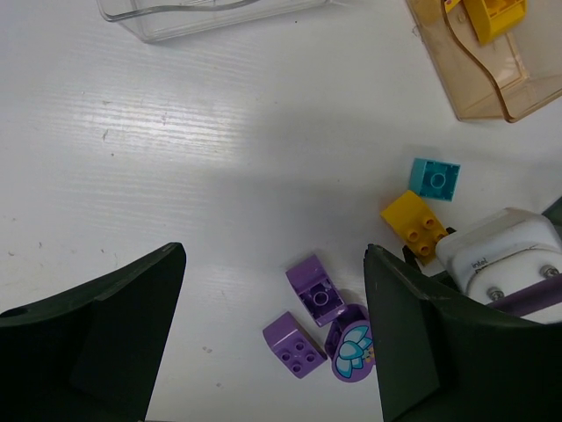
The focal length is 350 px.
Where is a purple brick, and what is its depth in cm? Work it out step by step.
Position in the image: (291, 345)
Endpoints: (273, 322), (313, 369)
Apparent size = sqrt((313 - 273)**2 + (369 - 322)**2) = 62 px
Actual size ~ 5.7 cm
Depth = focal length * actual size / apparent size = 350 * 5.7 / 62 = 32.2 cm
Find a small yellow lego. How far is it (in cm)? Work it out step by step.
Position in the image: (408, 214)
Endpoints: (403, 239), (432, 213)
Apparent size = sqrt((432 - 403)**2 + (239 - 213)**2) = 39 px
Actual size ~ 3.1 cm
Depth = focal length * actual size / apparent size = 350 * 3.1 / 39 = 27.8 cm
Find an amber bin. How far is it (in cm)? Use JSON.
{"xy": [506, 78], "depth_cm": 29.5}
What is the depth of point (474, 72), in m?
0.290
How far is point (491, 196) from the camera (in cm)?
31.6
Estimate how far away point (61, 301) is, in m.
0.085
